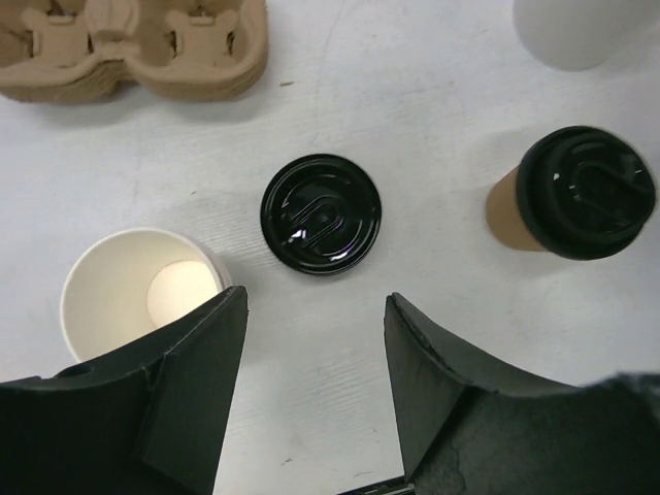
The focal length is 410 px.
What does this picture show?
A gripper with two dark fingers is over a white surface holding an open white cup, a loose black lid, a tan cup with a black lid, a brown molded carrier and part of another white object.
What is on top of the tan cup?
A black lid is on top of the tan cup.
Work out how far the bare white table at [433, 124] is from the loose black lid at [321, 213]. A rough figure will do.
~138mm
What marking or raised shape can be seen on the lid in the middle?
It has a raised, elongated loop-like shape and a raised ring around its edge.
